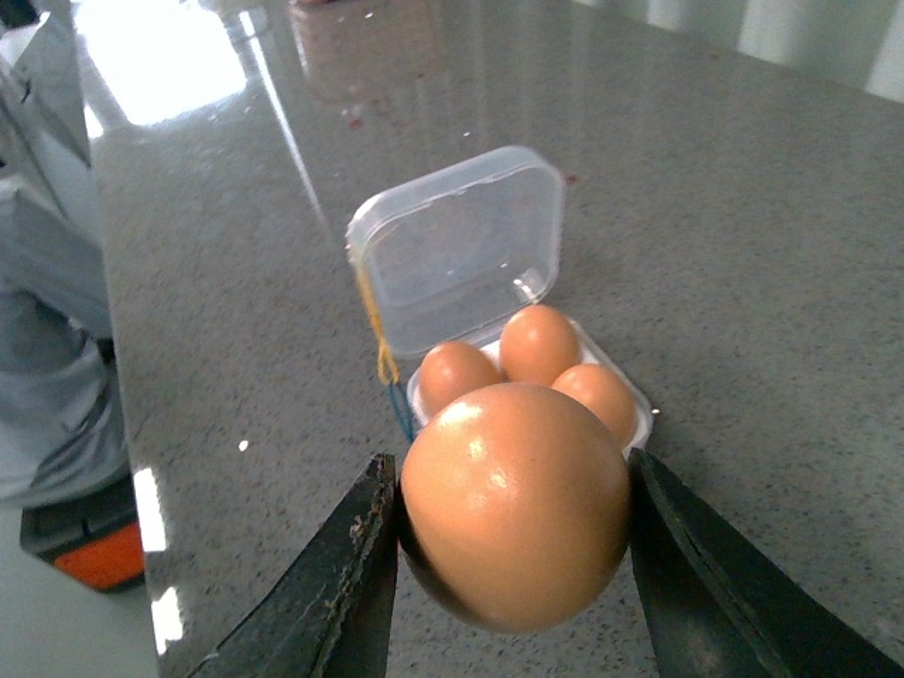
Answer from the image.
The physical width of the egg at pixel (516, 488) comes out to 0.036 meters.
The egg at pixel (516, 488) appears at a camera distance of 0.083 meters.
